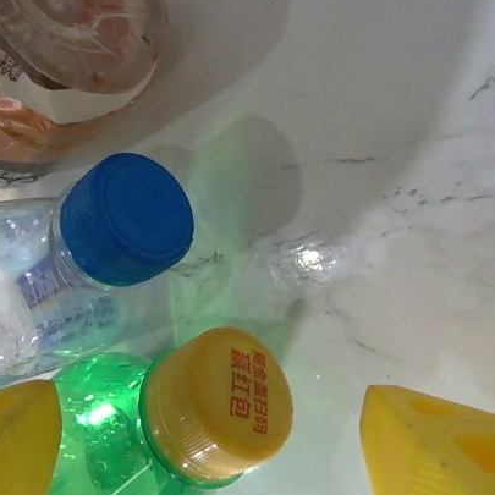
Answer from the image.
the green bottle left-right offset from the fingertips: left: 1.1cm
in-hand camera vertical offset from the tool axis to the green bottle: down: 0.9cm
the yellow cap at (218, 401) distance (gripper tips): 0.3cm
